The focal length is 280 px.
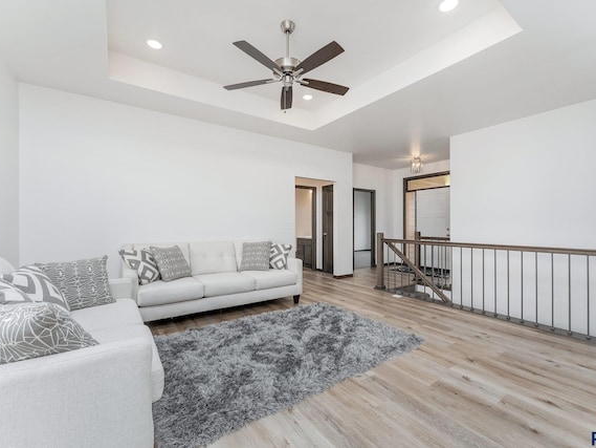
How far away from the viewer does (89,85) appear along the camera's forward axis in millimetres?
3210

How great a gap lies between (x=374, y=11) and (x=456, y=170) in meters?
3.28

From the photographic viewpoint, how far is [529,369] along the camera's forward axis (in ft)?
7.24

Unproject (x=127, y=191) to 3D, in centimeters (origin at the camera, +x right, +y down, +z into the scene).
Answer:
(-223, -43, 373)

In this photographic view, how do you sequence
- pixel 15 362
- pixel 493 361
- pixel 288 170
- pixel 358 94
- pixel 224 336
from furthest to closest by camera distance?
1. pixel 288 170
2. pixel 358 94
3. pixel 224 336
4. pixel 493 361
5. pixel 15 362

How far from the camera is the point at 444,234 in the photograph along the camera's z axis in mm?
6508

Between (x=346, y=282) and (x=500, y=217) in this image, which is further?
(x=346, y=282)

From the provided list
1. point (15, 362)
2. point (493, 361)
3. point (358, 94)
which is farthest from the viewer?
point (358, 94)

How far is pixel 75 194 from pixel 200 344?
7.97 feet

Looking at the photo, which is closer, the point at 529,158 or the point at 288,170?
the point at 529,158

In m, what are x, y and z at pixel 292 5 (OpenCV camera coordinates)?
(-0.04, -1.82, 2.36)

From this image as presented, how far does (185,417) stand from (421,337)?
2237mm

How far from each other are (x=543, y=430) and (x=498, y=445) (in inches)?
13.5

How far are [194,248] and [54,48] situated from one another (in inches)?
97.4

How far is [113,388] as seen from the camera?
1.11m

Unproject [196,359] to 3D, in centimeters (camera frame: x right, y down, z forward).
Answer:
(-84, 111, 234)

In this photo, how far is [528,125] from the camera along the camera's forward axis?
3.92 metres

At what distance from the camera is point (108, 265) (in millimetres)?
3597

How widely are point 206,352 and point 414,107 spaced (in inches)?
145

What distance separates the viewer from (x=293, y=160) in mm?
5240

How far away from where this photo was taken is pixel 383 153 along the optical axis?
19.9 feet

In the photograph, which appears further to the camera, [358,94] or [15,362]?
[358,94]

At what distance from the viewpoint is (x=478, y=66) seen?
2.67m
